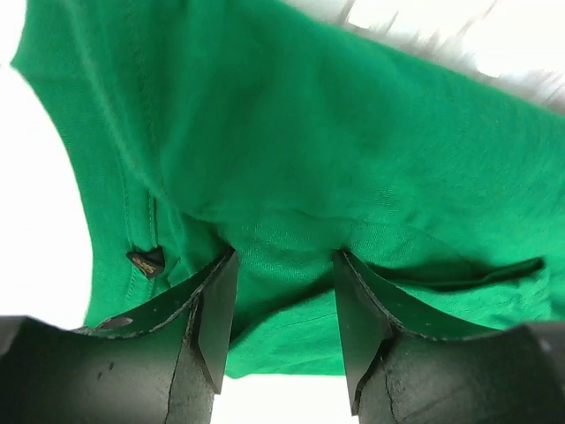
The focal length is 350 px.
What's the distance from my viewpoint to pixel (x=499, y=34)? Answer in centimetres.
~10.1 centimetres.
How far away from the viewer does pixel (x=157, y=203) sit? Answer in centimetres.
~12.5 centimetres.
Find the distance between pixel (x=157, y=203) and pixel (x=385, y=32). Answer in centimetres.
~9.3 centimetres.
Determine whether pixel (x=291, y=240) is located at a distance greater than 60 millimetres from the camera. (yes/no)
Yes.
